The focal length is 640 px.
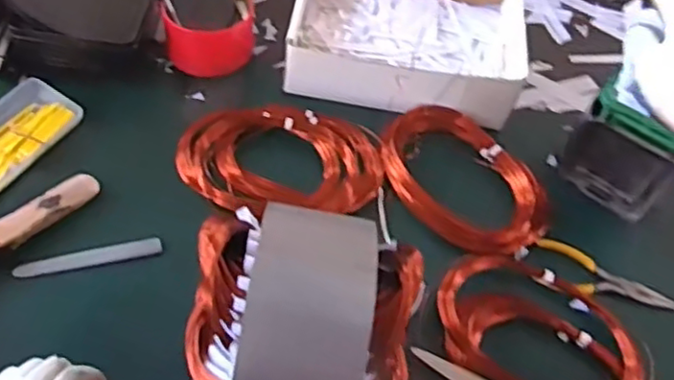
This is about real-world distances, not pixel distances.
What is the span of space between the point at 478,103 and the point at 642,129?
0.153m

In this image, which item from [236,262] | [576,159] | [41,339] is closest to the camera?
[236,262]

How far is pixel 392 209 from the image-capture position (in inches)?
25.57

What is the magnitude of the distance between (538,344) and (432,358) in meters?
0.103

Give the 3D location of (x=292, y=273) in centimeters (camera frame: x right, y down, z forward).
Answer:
(-2.7, 4.7, 38.1)

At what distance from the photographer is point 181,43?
692mm

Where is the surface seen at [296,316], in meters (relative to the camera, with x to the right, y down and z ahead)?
(-0.025, 0.070, 0.376)

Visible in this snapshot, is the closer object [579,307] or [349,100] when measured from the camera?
[579,307]

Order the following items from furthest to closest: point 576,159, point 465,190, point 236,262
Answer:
point 465,190 → point 576,159 → point 236,262

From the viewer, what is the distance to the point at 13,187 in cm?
59.9

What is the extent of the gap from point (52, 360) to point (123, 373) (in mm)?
107

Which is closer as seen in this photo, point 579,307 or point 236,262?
point 236,262

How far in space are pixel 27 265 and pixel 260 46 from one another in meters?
0.367

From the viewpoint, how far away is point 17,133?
2.062ft

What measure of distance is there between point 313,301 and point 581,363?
317 millimetres

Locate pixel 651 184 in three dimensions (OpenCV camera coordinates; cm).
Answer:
(27.5, -0.9, 62.2)

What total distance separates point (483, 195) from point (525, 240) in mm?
130

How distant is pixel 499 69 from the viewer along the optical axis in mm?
728

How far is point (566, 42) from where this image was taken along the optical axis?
2.691ft

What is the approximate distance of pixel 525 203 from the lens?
0.654 metres

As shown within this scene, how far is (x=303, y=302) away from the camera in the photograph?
1.238 ft

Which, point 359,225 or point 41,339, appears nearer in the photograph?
point 359,225

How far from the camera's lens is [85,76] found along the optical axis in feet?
2.224
